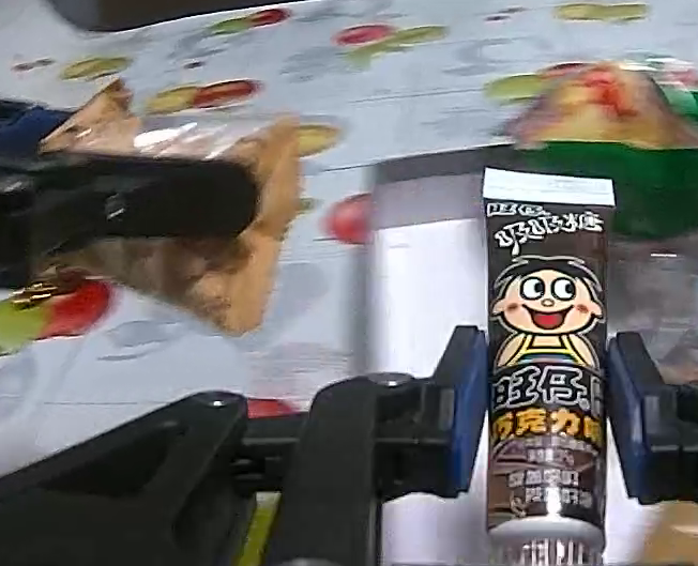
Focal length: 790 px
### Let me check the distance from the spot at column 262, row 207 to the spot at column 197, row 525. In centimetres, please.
12.1 centimeters

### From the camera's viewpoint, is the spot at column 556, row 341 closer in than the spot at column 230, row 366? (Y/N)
Y

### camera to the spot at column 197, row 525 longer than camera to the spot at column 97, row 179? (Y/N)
N

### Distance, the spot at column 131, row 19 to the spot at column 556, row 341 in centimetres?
137.9 centimeters

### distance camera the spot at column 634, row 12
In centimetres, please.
66.3 centimeters

